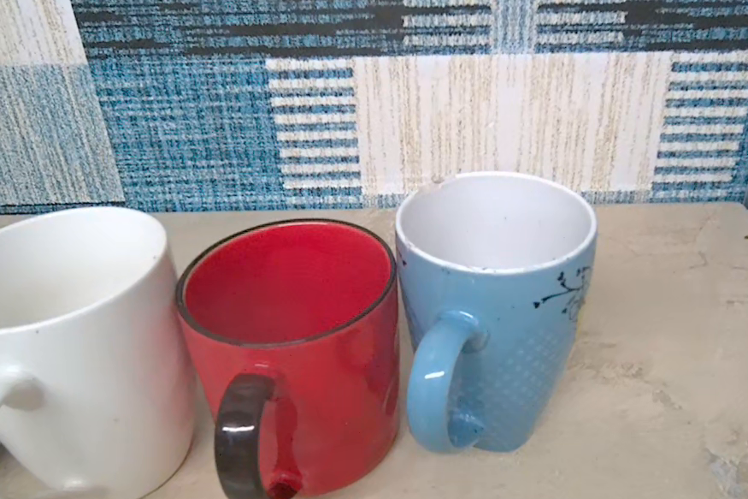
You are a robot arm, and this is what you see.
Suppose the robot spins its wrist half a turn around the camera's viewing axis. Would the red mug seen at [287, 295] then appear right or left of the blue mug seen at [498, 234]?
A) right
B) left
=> A
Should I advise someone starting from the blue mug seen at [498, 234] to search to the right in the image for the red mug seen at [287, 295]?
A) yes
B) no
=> B
